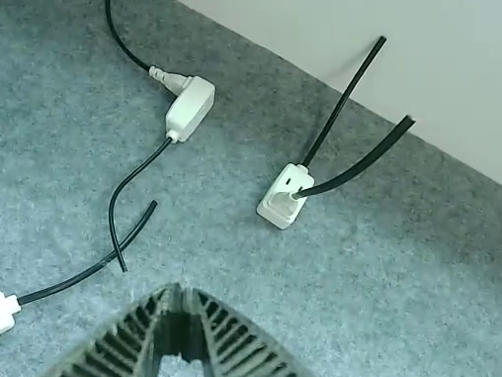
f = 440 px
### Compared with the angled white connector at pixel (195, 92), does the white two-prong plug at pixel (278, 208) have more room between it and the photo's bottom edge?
No

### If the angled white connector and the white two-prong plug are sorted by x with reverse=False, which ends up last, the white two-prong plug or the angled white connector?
The white two-prong plug

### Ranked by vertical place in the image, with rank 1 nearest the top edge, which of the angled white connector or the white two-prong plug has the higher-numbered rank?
The white two-prong plug

